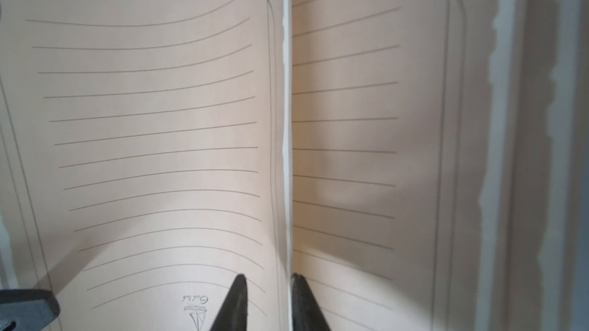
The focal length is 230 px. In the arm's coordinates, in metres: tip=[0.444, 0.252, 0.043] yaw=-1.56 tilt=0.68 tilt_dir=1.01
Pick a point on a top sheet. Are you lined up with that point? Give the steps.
Top sheet: pixel (159, 124)
Going straight down, the gripper lands at: (296, 257)
Offset right in the image ~ -0.077 m
Offset up in the image ~ 0.060 m
Image right, in the arm's axes = (cos(yaw), sin(yaw)) = (cos(-1.56), sin(-1.56)) = (0.011, -1.000)
Image up, in the arm's axes = (-sin(yaw), cos(yaw)) = (1.000, 0.011)
Move = offset right * image right + offset up * image up = -0.077 * (0.011, -1.000) + 0.060 * (1.000, 0.011) = (0.059, 0.078) m
New position = tip + move = (0.444, 0.252) + (0.059, 0.078) = (0.503, 0.330) m
Length of the move = sqrt(0.059**2 + 0.078**2) = 0.098 m
Lined up (within 0.02 m)? 0.098 >= 0.02, so no
